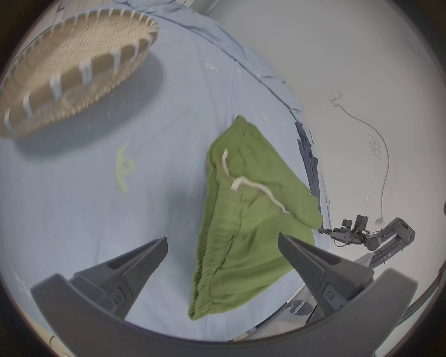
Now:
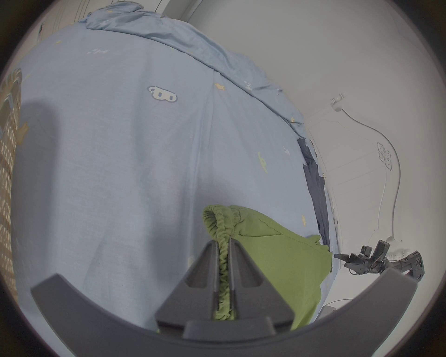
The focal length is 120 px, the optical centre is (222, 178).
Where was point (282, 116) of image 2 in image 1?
[283, 101]
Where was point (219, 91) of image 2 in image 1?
[239, 73]
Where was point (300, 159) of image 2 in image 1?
[295, 134]
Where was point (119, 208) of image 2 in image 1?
[199, 100]
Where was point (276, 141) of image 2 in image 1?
[276, 114]
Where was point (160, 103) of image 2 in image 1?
[210, 70]
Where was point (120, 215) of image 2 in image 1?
[200, 103]
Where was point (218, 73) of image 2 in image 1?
[237, 62]
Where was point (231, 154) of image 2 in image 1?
[247, 105]
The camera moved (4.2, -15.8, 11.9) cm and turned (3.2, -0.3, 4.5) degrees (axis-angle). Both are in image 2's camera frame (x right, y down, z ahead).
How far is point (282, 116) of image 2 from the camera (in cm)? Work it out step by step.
Same point in image 1: (283, 101)
Lens distortion: too large to triangulate
Estimated depth ≈ 54.6 cm
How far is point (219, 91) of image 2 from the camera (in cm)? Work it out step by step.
Same point in image 1: (239, 73)
Lens distortion: too large to triangulate
Estimated depth ≈ 26.8 cm
